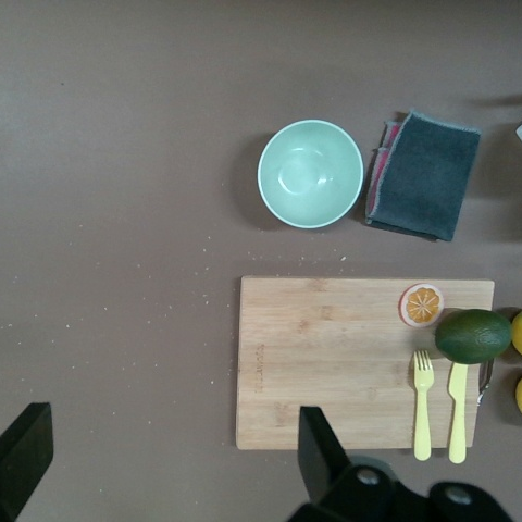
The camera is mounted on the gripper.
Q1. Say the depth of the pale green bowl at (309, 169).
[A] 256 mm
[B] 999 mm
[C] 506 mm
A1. C

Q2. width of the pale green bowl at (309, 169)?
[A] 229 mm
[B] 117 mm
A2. B

